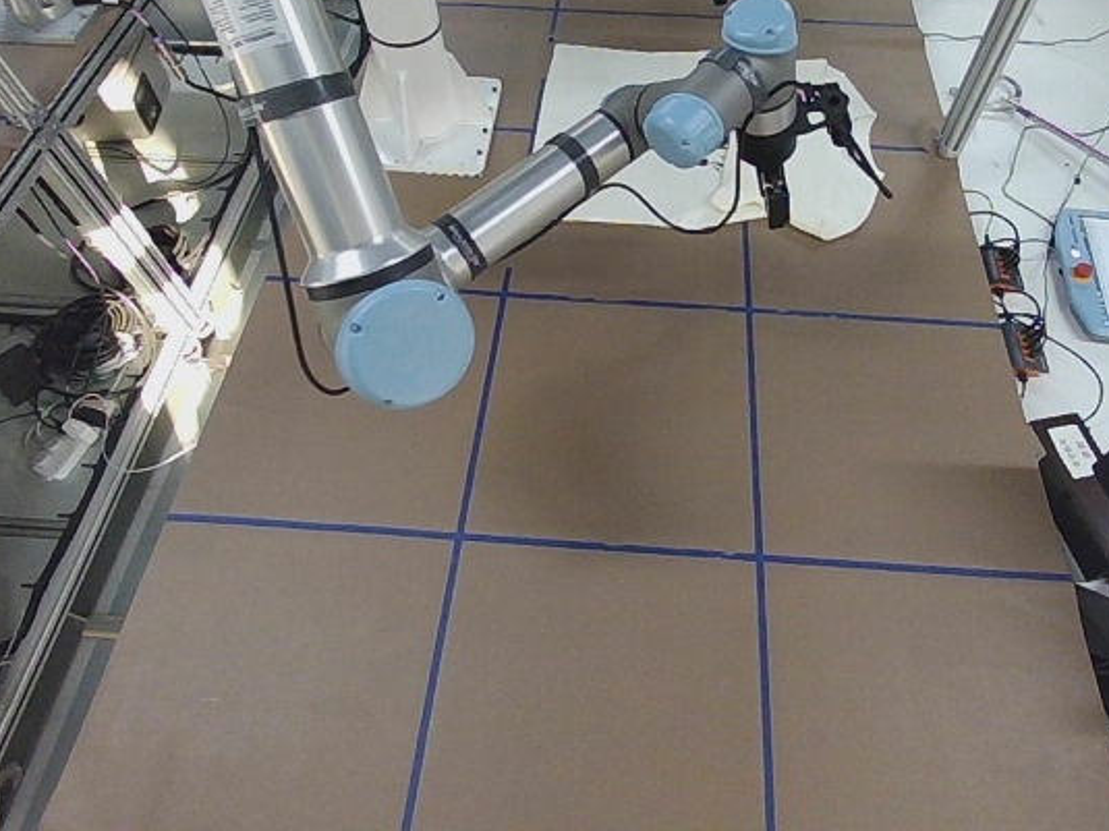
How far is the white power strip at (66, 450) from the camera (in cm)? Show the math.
Opposite edges: (45, 477), (87, 423)
Actual size ≈ 16.1 cm
Size in the image = √((87 - 45)² + (477 - 423)²) = 68 px
Focal length ≈ 770 px
Distance = focal length × actual size / size in the image = 770 × 16.1 / 68 = 182.3 cm
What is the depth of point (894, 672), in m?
0.93
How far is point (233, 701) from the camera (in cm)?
91.0
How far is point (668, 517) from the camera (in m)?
1.04
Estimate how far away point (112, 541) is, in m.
1.83
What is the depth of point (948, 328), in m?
1.22
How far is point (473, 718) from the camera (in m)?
0.90
